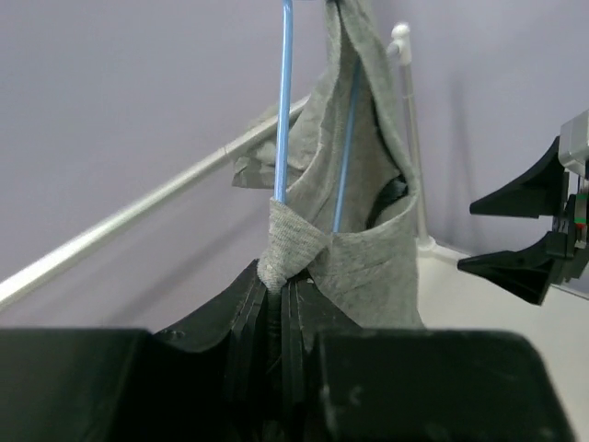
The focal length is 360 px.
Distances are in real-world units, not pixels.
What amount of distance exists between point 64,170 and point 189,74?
0.24 metres

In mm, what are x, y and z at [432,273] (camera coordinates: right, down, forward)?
(346, 114, 879)

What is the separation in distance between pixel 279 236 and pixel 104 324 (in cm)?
62.5

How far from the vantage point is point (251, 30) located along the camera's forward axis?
0.63 m

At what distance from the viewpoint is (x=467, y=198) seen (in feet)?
2.83

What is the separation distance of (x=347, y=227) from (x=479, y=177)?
734mm

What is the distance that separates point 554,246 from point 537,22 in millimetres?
491

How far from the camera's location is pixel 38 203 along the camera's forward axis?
0.49 m

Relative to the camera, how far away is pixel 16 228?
0.48 metres

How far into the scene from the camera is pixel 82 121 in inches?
19.71

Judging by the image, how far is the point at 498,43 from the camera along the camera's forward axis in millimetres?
632

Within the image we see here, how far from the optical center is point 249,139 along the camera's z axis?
46.5 cm

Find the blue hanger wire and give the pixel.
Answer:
[283, 110]

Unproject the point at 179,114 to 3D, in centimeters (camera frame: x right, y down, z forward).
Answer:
(-18.4, -18.5, 59.2)

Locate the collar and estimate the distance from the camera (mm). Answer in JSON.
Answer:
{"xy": [294, 244], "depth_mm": 121}

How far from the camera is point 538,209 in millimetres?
363

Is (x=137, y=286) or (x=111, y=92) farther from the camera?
(x=137, y=286)

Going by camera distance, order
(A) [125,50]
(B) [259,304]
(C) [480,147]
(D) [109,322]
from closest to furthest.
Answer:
(B) [259,304], (A) [125,50], (D) [109,322], (C) [480,147]
